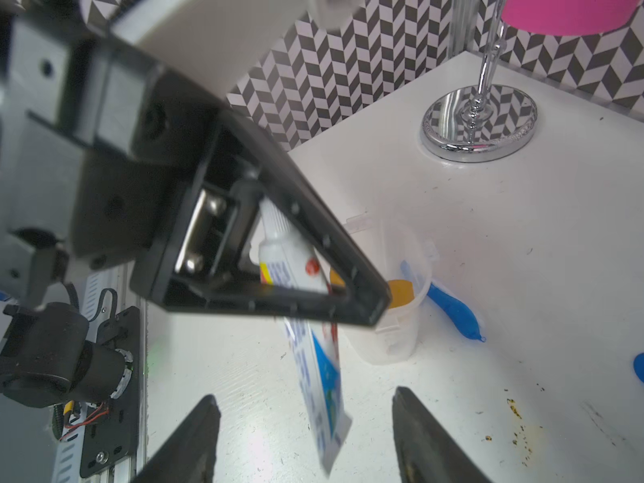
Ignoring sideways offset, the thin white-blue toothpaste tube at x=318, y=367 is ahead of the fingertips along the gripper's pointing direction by 1.7 cm.
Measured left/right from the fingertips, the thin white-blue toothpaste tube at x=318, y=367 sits 1.1 cm right.
